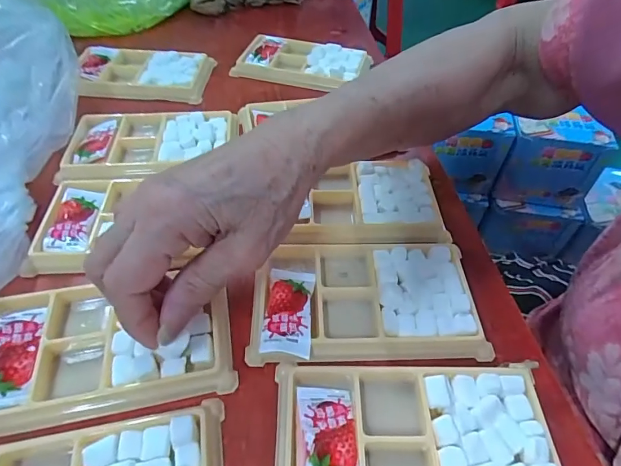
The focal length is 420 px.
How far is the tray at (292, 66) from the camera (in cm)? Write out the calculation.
Edges: (240, 55), (365, 71)
Actual span ~ 13.3 cm
Span in the image = sqrt((365 - 240)**2 + (71 - 55)**2) = 126 px
Distance = focal length * actual span / span in the image = 420 * 13.3 / 126 = 44.3 cm
